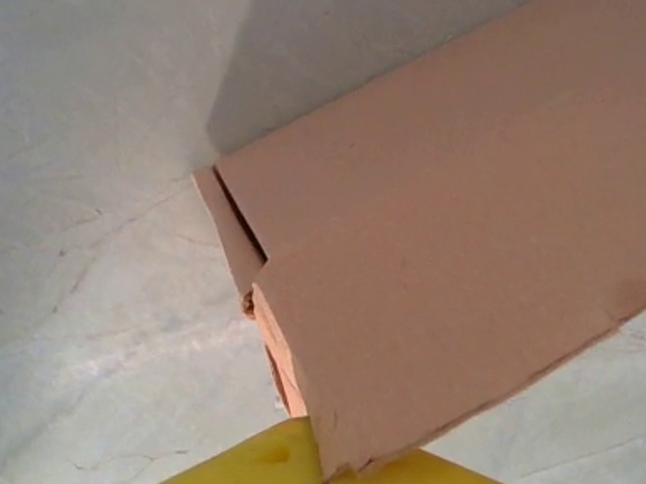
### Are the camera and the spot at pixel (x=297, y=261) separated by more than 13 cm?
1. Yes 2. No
2. No

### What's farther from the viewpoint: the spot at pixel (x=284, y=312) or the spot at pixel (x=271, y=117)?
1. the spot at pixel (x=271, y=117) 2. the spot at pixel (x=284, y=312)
1. the spot at pixel (x=271, y=117)

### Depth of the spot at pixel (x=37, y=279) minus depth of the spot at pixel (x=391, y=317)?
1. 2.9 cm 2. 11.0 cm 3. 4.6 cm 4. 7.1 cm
2. 11.0 cm

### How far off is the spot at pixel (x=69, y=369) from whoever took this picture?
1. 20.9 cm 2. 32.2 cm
1. 20.9 cm

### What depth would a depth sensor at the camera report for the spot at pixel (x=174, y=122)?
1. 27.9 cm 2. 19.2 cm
2. 19.2 cm

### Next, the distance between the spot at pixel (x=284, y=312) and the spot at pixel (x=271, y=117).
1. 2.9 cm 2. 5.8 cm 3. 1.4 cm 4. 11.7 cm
4. 11.7 cm

